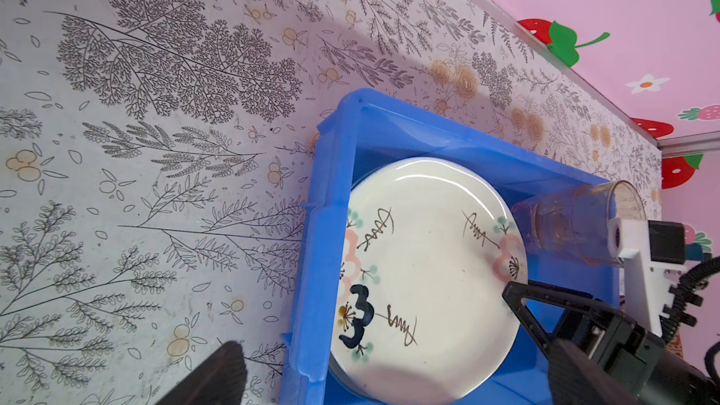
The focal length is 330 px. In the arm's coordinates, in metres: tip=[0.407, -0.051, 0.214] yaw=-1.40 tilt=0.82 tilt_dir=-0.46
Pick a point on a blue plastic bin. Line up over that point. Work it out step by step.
Blue plastic bin: pixel (321, 270)
Spot straight below the gripper: (259, 278)
Error right in the picture ≈ 0.016 m
Error up in the picture ≈ 0.014 m
Picture right, in the arm's axes = (cos(yaw), sin(yaw)) = (cos(-1.40), sin(-1.40)) = (0.170, -0.985)
Picture up, in the arm's axes = (-sin(yaw), cos(yaw)) = (0.985, 0.170)
Move = error right × picture right + error up × picture up = 0.016 × (0.170, -0.985) + 0.014 × (0.985, 0.170) = (0.017, -0.013) m
Target = tip + move = (0.407, -0.051) + (0.017, -0.013) = (0.424, -0.064) m
Distance to move = √(0.017² + (-0.013)²) = 0.021 m
Lined up before moving (within 0.02 m)? 0.021 ≥ 0.02, so no
